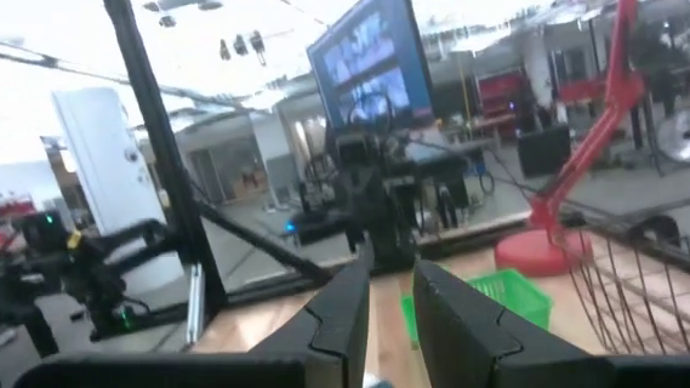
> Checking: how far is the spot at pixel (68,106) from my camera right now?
Approximately 341.6 centimetres
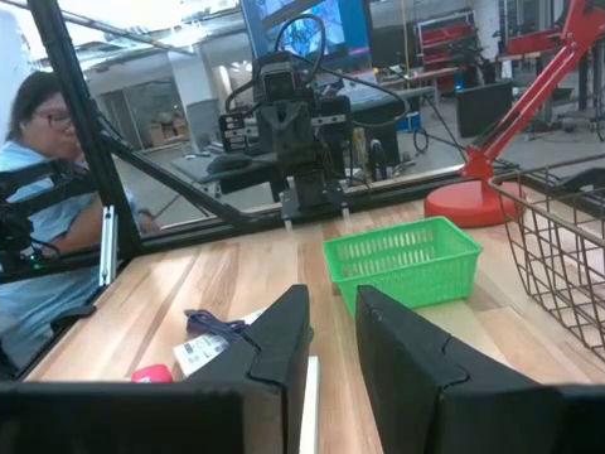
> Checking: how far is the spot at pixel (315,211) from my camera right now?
Approximately 74.8 centimetres
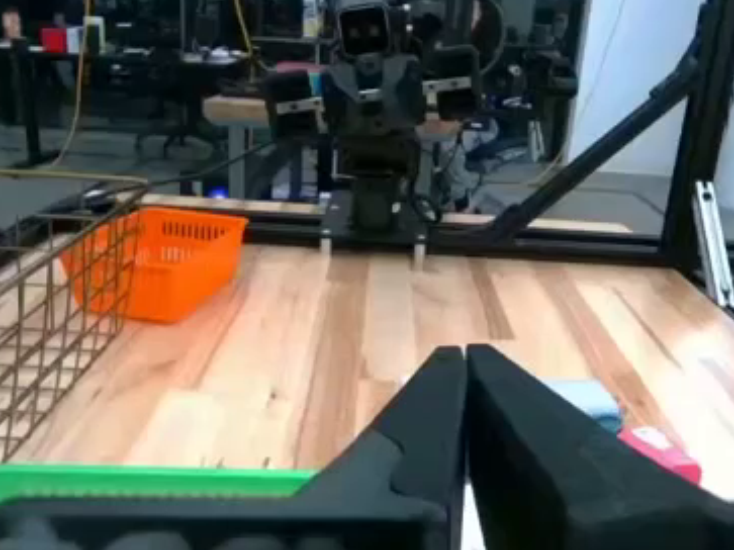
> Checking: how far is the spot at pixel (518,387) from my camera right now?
Approximately 8.6 centimetres
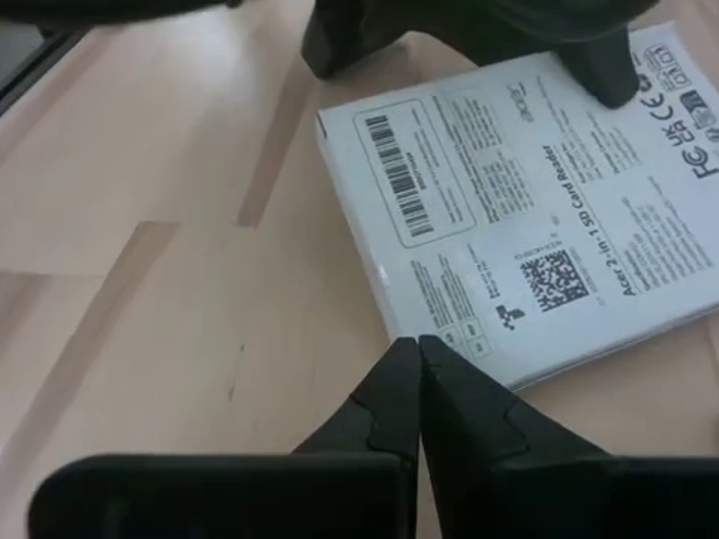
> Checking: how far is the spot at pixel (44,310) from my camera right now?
Approximately 12.8 centimetres
